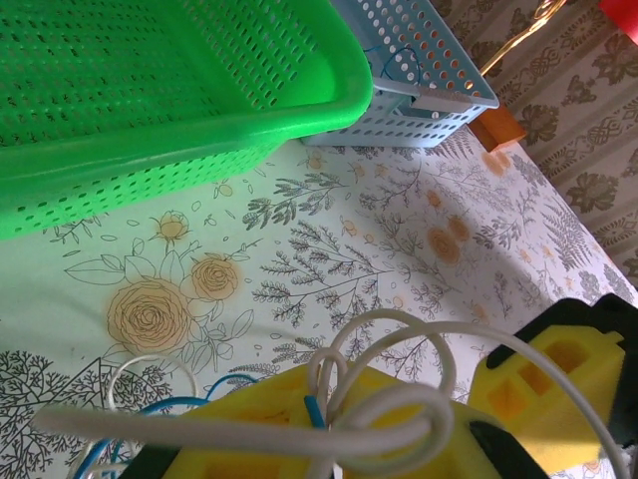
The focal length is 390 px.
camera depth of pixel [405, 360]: 0.27 meters.
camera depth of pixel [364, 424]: 0.06 meters.
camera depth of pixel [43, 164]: 0.11 meters.
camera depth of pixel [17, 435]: 0.15 meters.
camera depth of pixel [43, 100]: 0.22 meters.
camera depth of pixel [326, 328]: 0.25 meters.
